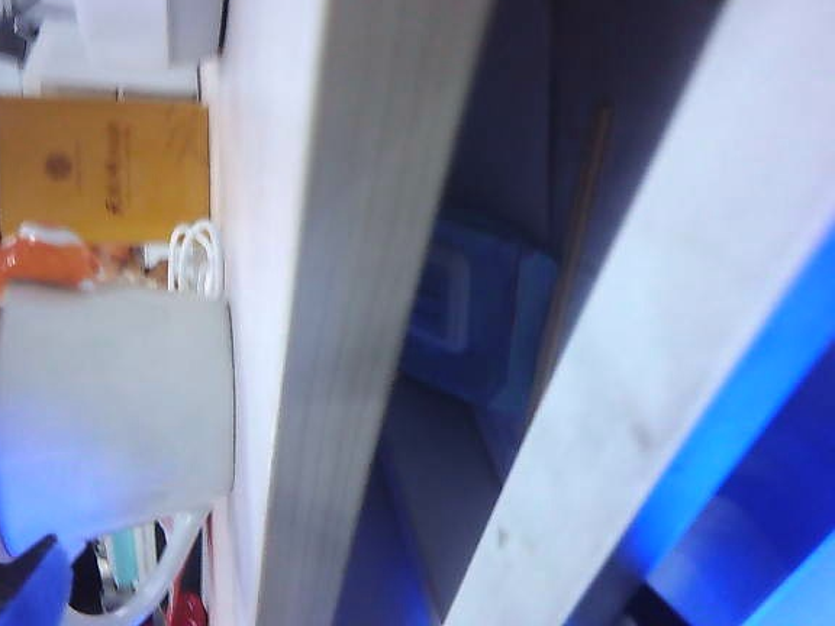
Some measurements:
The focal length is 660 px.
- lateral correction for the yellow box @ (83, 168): left
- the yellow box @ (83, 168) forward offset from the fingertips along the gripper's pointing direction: 28.7 cm
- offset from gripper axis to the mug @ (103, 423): left by 8.2 cm, down by 7.0 cm
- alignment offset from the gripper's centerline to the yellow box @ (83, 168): left by 16.5 cm, down by 6.3 cm
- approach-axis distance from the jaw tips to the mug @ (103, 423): 9.3 cm
